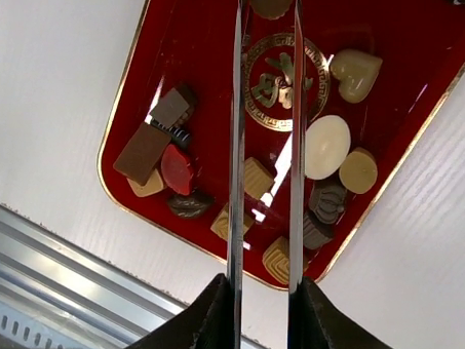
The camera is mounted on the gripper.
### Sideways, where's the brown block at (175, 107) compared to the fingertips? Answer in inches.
Left: 2.2 inches.

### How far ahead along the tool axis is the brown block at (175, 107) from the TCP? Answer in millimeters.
127 millimeters.

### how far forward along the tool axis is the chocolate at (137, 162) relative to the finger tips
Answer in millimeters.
110 millimeters.

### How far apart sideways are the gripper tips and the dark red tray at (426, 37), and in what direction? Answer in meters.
Right: 0.086 meters.

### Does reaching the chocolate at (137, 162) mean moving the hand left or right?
Left.

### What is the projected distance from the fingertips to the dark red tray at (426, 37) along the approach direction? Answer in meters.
0.138 meters.

